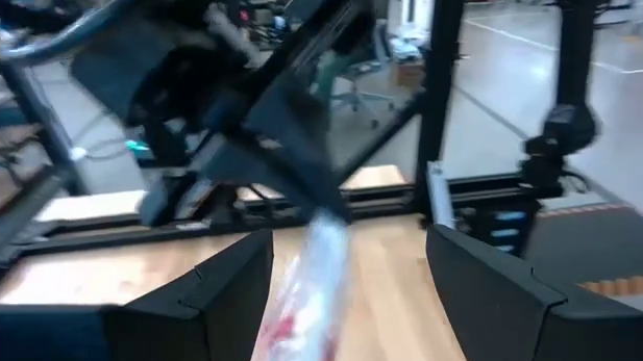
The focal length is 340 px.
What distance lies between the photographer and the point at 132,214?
2.148 ft

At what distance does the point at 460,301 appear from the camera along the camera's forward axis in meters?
0.09

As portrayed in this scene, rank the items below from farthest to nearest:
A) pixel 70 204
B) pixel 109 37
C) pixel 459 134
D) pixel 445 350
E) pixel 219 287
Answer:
pixel 459 134, pixel 70 204, pixel 445 350, pixel 109 37, pixel 219 287

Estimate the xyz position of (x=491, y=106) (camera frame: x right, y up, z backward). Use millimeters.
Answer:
(1482, 647, -2943)

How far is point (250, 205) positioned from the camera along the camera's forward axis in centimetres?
63.9

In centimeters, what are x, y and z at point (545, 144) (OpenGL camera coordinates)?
(39.6, 6.4, -59.4)

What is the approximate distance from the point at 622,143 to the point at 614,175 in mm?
495

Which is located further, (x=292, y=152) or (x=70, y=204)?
(x=70, y=204)

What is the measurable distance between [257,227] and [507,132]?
2.48 m

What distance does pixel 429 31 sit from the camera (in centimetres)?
46.9

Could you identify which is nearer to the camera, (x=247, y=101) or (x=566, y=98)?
(x=247, y=101)

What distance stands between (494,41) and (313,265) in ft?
18.25

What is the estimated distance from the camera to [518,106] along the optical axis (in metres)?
2.91

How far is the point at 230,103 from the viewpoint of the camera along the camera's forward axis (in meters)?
0.18

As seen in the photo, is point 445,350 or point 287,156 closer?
point 287,156

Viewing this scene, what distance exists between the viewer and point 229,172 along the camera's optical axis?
18.2 cm

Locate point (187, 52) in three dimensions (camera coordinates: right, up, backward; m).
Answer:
(-0.062, 0.059, -0.155)

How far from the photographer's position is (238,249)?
8.5 cm

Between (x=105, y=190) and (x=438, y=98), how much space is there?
2.29m

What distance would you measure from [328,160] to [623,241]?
193.1 centimetres

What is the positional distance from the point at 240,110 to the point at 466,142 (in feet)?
8.30

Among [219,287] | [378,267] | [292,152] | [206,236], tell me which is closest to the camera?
[219,287]

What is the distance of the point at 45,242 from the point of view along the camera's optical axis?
59.6 cm
